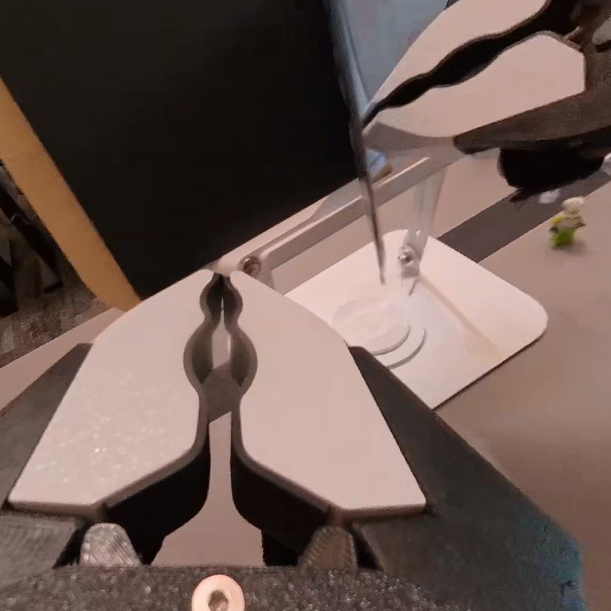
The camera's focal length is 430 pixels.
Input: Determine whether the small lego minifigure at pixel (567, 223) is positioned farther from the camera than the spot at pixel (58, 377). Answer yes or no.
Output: yes
